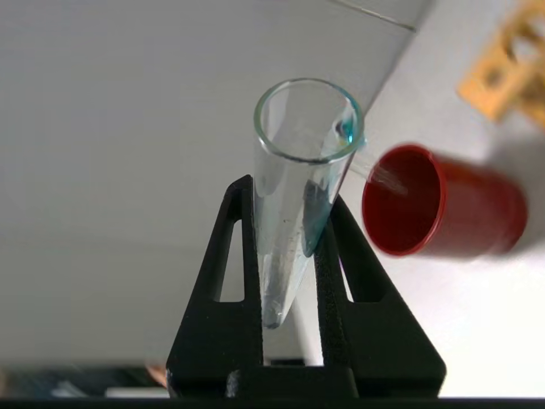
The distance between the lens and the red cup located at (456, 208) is 0.24 m.
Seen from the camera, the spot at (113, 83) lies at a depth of 0.38 m.
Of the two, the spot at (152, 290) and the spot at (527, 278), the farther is the spot at (152, 290).
